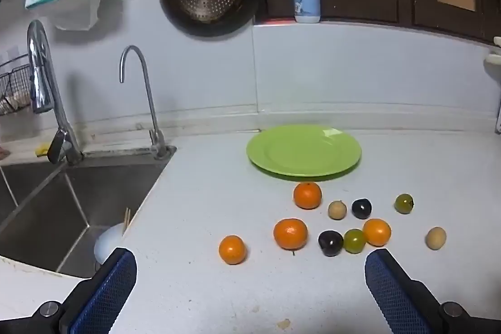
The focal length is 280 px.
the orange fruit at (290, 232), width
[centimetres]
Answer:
Around 3.9 centimetres
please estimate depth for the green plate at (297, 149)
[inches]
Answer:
Around 21.2 inches
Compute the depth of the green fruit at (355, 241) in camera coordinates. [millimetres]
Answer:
Around 296 millimetres
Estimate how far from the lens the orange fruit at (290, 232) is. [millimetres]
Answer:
Around 303 millimetres
